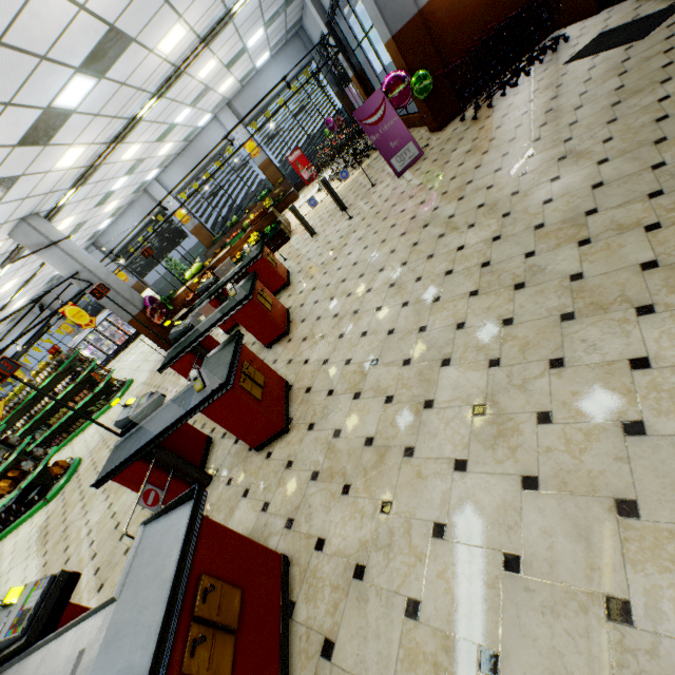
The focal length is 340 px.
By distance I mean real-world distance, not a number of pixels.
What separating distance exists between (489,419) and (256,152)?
18244 mm

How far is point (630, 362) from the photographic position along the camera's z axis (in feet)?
6.82

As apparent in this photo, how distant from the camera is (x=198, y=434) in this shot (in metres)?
4.75

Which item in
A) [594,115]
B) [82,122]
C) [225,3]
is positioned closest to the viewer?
[594,115]

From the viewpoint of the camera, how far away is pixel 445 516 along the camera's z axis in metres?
2.16

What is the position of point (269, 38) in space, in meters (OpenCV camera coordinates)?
(-2.53, -11.12, 12.55)

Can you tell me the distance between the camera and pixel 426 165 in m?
7.26

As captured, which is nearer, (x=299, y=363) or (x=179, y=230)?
(x=299, y=363)

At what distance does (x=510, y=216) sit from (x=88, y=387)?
12820mm

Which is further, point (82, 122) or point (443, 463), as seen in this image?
point (82, 122)

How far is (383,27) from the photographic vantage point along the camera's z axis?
24.2 feet

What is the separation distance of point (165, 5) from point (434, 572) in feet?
29.6

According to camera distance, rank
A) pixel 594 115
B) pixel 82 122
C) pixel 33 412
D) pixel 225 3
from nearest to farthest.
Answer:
pixel 594 115
pixel 82 122
pixel 225 3
pixel 33 412

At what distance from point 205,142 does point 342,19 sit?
8.82 m

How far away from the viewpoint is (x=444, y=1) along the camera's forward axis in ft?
24.0

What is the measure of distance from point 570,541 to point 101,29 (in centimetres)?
828

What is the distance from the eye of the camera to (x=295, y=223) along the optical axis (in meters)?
12.5

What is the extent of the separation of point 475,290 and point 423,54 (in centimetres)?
715

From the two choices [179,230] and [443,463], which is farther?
[179,230]

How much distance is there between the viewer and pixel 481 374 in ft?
8.91

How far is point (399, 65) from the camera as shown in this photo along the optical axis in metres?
7.93

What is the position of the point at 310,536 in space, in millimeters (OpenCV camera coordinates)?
(-217, 1602, 2719)

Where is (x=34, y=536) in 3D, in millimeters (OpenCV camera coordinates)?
(-6542, 4289, 7281)
